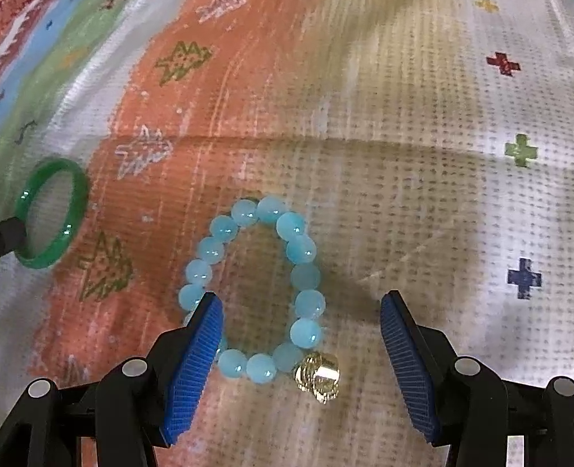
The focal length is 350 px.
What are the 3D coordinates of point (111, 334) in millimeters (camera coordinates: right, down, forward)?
(-85, 49, 146)

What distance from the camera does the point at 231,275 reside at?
142 millimetres

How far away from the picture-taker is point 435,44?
154 mm

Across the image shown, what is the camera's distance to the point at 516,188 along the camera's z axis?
12.1cm

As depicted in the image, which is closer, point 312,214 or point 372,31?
point 312,214

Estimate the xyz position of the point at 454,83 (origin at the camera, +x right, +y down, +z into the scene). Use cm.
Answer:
(8.1, -7.3, 14.3)

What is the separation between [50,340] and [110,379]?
0.399 ft

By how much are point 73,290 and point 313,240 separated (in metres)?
0.130

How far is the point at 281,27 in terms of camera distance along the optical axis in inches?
7.28

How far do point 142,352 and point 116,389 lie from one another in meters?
0.077

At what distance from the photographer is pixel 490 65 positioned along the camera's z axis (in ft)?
0.466

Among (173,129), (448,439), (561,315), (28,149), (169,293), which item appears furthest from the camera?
(28,149)

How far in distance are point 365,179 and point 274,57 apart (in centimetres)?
9.3

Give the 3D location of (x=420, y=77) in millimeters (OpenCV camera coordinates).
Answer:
(65, -76, 149)

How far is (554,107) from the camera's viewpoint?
12.6 cm

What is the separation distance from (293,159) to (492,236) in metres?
0.091

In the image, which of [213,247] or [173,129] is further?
[173,129]

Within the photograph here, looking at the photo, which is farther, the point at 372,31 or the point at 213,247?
the point at 372,31

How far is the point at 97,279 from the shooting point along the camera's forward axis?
157mm

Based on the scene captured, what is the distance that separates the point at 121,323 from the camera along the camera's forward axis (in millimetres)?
147

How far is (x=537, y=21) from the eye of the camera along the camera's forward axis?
0.475 feet

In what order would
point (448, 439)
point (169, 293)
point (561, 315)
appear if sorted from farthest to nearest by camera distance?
point (169, 293)
point (561, 315)
point (448, 439)

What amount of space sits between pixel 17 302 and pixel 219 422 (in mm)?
151
